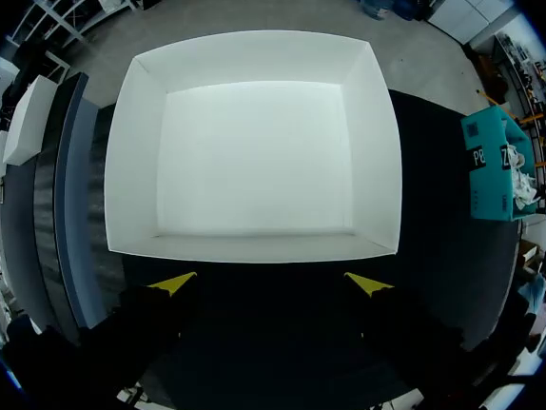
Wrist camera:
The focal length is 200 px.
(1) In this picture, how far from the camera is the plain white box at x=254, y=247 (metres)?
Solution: about 0.261 m
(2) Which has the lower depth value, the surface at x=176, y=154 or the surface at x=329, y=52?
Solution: the surface at x=329, y=52
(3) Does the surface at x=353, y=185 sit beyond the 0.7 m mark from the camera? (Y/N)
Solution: N
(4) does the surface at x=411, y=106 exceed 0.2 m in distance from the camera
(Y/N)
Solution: Y
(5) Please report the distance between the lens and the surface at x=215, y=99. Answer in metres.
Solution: about 0.340 m
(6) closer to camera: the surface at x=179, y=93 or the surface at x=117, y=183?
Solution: the surface at x=117, y=183
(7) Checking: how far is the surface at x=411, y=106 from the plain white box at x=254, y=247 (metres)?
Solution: about 0.464 m
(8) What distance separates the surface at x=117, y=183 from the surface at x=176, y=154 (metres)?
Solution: about 0.141 m
